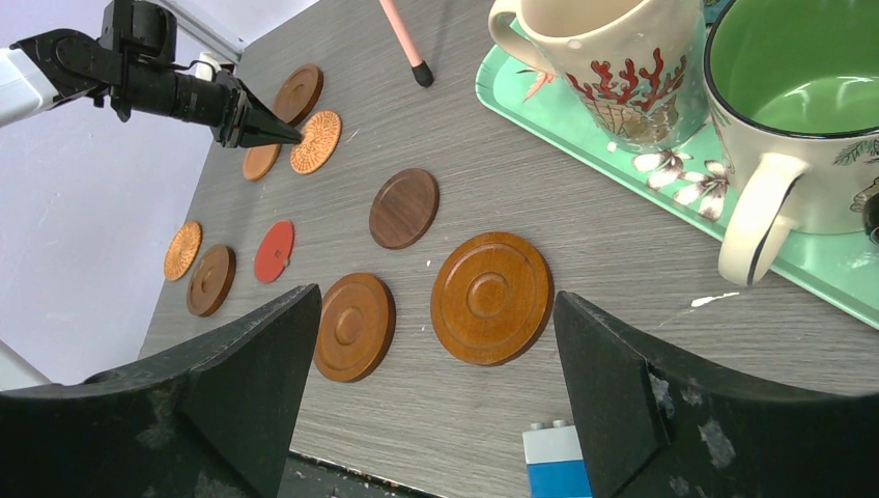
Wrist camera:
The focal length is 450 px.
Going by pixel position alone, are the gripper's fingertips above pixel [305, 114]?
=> Nope.
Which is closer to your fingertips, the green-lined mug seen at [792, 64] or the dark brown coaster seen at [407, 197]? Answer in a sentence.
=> The green-lined mug sits closer.
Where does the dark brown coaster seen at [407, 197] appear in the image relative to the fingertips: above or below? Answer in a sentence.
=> The dark brown coaster seen at [407, 197] appears above the fingertips in the image.
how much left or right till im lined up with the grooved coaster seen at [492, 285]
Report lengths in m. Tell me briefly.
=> Close to 0.044m right.
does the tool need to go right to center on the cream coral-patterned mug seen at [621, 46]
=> Yep.
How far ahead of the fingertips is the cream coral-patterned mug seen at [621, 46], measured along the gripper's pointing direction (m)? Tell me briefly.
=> 0.142m more.
